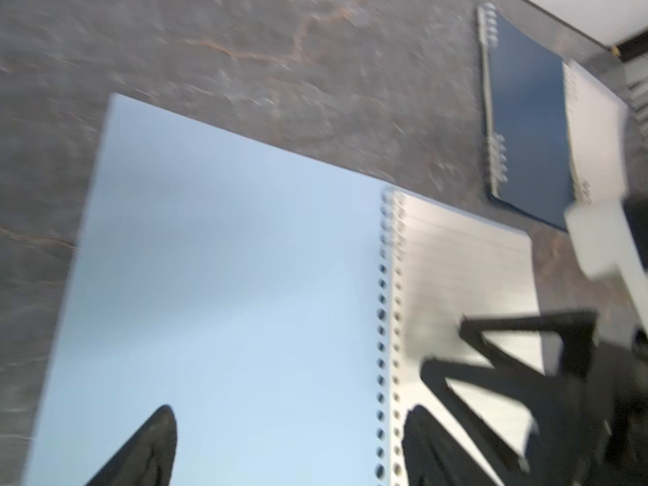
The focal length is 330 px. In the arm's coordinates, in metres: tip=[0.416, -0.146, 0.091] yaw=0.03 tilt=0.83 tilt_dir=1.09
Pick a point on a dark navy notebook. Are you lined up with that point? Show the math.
Dark navy notebook: at (530, 124)
Where the gripper would land if lowered straight down: (213, 371)
Gap right in the picture ≈ 0.334 m
Gap up in the picture ≈ 0.213 m
Picture right, in the arm's axes = (cos(yaw), sin(yaw)) = (cos(0.03), sin(0.03)) = (1.000, 0.030)
Picture up, in the arm's axes = (-sin(yaw), cos(yaw)) = (-0.030, 1.000)
Move = gap right × picture right + gap up × picture up = 0.334 × (1.000, 0.030) + 0.213 × (-0.030, 1.000) = (0.328, 0.223) m
Goal = tip + move = (0.416, -0.146) + (0.328, 0.223) = (0.744, 0.077) m
Distance to move = √(0.328² + 0.223²) = 0.397 m
Lined up (within 0.02 m)? 0.397 ≥ 0.02, so no
